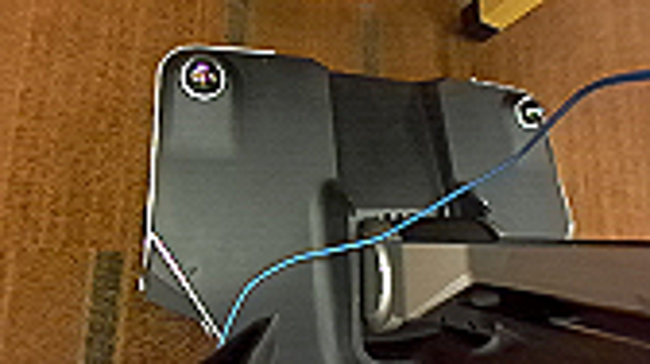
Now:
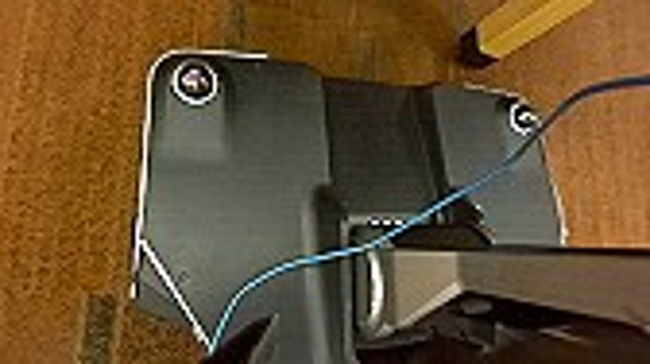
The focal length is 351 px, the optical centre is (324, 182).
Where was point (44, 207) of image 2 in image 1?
[53, 165]
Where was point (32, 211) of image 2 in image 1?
[42, 169]
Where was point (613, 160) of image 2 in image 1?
[615, 135]
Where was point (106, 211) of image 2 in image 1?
[113, 170]
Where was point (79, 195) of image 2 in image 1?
[87, 155]
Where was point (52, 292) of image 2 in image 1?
[61, 247]
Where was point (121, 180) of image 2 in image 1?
[128, 141]
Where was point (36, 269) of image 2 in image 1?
[46, 224]
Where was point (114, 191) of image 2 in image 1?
[120, 152]
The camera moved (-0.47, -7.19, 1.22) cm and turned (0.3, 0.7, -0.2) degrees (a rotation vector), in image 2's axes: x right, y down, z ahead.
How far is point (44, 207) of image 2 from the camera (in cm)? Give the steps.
Same point in image 1: (53, 165)
Lens distortion: small
With the camera's turn undone = (53, 165) rotated by (-0.3, -0.7, 0.2) degrees = (46, 166)
Shift in y = 166 - 207 = -41 px
Pixels from centre = 166 - 182 = -16 px
Depth = (focal length × move down - pixels from centre × move ahead) / shift = (351 × (-7.19) - (-16) × 1.22) / (-41) = (-2523.69 - (-19.52)) / (-41) = -2504.17 / (-41) = 61.1 cm
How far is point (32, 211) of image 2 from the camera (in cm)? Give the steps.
Same point in image 1: (42, 169)
Lens distortion: small
With the camera's turn undone = (42, 169) rotated by (-0.3, -0.7, 0.2) degrees = (35, 170)
Shift in y = 170 - 211 = -41 px
Pixels from centre = 170 - 182 = -12 px
Depth = (focal length × move down - pixels from centre × move ahead) / shift = (351 × (-7.19) - (-12) × 1.22) / (-41) = (-2523.69 - (-14.64)) / (-41) = -2509.05 / (-41) = 61.2 cm
